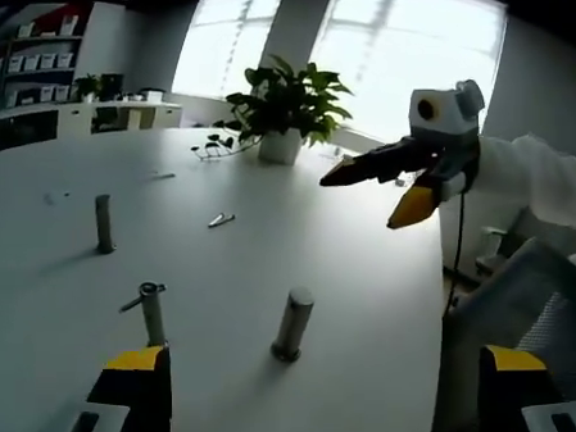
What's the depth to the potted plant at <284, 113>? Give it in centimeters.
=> The camera is 79.5 cm from the potted plant at <284, 113>.
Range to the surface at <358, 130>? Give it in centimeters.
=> 237.0 cm from the camera.
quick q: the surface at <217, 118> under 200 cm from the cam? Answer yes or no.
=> no
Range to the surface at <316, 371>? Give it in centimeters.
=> Roughly 20.0 cm.
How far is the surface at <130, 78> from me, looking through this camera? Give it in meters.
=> Its depth is about 4.197 m.
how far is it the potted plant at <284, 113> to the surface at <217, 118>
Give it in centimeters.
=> 276.5 cm or so.
